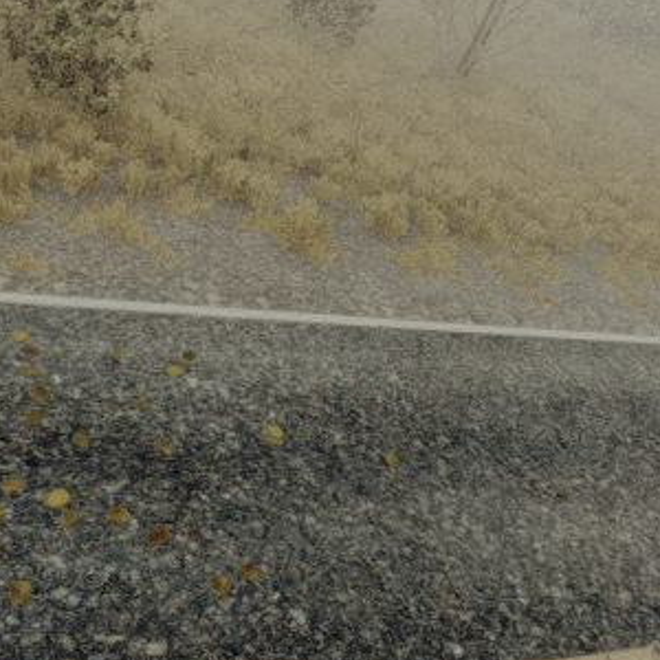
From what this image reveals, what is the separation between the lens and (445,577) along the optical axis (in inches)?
183

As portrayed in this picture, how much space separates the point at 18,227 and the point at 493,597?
17.3 ft

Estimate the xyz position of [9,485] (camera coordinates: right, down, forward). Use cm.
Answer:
(-191, 92, 388)

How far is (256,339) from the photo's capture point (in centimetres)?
617

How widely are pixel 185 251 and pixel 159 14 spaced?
9035 millimetres

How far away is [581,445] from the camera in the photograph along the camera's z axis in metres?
6.56

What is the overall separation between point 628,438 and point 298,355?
3.14 m

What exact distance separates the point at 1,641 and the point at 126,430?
1.73 m

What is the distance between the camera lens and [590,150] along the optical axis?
15.1 m

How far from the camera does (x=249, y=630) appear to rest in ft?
12.4

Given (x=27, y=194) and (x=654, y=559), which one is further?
(x=27, y=194)

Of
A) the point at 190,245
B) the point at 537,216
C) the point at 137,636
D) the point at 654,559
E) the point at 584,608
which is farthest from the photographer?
the point at 537,216

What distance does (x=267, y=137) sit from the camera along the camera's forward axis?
10084 millimetres

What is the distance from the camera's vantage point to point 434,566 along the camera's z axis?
185 inches

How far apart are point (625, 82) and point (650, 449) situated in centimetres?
1912

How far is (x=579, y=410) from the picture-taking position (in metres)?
7.07

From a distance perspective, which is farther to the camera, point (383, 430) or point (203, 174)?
point (203, 174)

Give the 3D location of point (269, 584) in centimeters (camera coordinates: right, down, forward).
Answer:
(-37, 150, 407)

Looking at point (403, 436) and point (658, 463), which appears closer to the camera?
point (403, 436)

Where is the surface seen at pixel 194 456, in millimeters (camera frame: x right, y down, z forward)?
(-938, 868, 4685)

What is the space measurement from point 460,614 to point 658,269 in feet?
28.8

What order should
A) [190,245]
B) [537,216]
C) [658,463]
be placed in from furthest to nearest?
[537,216]
[190,245]
[658,463]

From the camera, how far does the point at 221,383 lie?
17.9 feet
